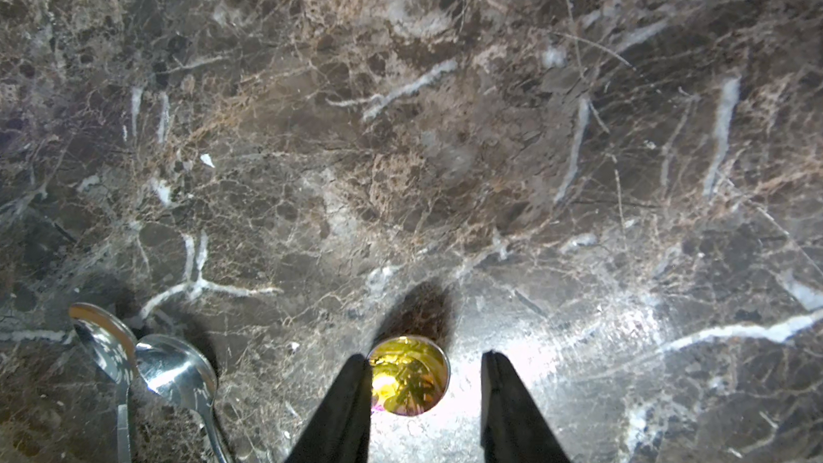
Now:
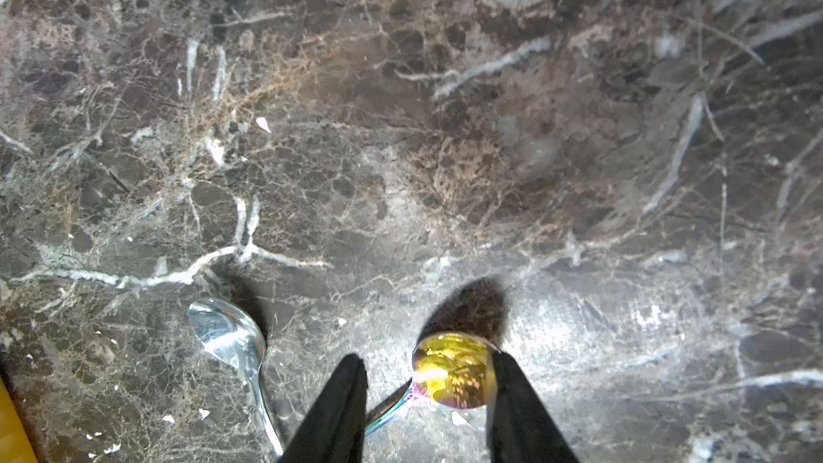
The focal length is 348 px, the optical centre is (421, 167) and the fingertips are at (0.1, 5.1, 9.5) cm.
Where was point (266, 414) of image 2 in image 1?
[224, 456]
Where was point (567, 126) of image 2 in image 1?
[480, 133]
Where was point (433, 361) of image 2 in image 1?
[382, 370]
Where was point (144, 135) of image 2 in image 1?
[90, 183]
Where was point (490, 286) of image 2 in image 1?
[431, 289]
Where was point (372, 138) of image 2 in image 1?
[310, 162]
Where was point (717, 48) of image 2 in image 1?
[591, 56]
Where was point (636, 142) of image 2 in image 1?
[539, 141]
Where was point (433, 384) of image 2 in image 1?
[383, 392]
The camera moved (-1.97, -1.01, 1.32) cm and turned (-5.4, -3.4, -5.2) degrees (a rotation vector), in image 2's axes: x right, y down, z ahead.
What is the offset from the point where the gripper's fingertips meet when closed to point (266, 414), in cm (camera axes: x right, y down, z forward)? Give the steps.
Match in image 1: (224, 456)
Lens distortion: small
With the camera's turn undone = (224, 456) rotated by (5.4, 3.4, 5.2) degrees = (241, 381)
Shift in y = 381 − 414 = -33 px
Pixels from centre = 381 − 167 = 214 px
Depth = (focal length × move down − pixels from centre × move ahead) / shift = (348 × (-1.01) − 214 × 1.32) / (-33) = (-351.48 − 282.48) / (-33) = -633.96 / (-33) = 19.2 cm
Right of the camera ≈ -8.6 cm
Down from the camera ≈ 12.7 cm
From the fingertips = (right, down, depth) − fingertips = (-8.6, 12.7, 19.2) − (0.1, 5.1, 9.5) = (-8.7, 7.6, 9.7) cm
Between the fingers? no
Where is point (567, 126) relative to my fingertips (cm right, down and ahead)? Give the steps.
Match in image 1: (480, 133)
Lens distortion: small
With the camera's turn undone = (480, 133) rotated by (5.4, 3.4, 5.2) degrees = (507, 106)
Shift in x = 507 − 567 = -60 px
Pixels from centre = 507 − 421 = 86 px
Depth = (focal length × move right − pixels from centre × move ahead) / shift = (348 × (-1.97) − 86 × 1.32) / (-60) = (-685.56 − 113.52) / (-60) = -799.08 / (-60) = 13.3 cm
Right of the camera = (x − centre x) × depth / focal length = (567 − 421) × 13.3 / 348 = 5.6 cm
Down from the camera = (y − centre y) × depth / focal length = (126 − 167) × 13.3 / 348 = -1.6 cm
From the fingertips = (right, down, depth) − fingertips = (5.6, -1.6, 13.3) − (0.1, 5.1, 9.5) = (5.5, -6.7, 3.8) cm
Between the fingers? no
